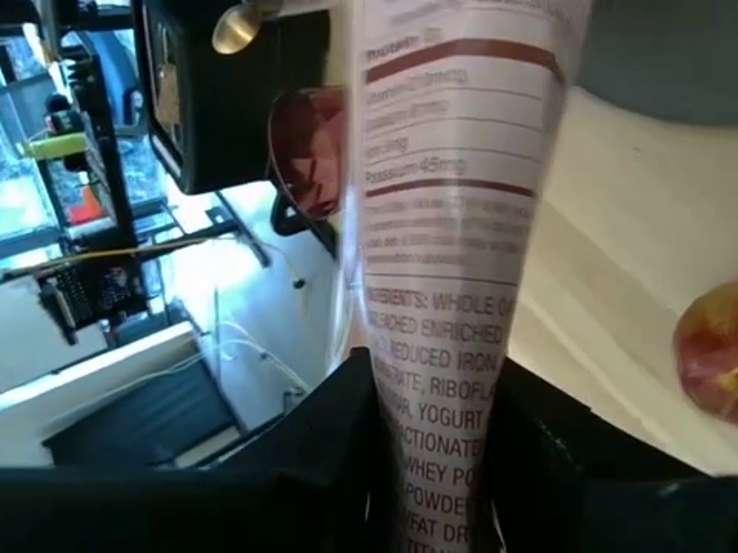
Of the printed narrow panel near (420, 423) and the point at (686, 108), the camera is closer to the printed narrow panel near (420, 423).
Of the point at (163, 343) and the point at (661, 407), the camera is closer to the point at (661, 407).
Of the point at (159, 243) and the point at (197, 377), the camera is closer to the point at (159, 243).
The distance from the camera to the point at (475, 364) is 8 cm.
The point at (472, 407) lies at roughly 8 cm from the camera.
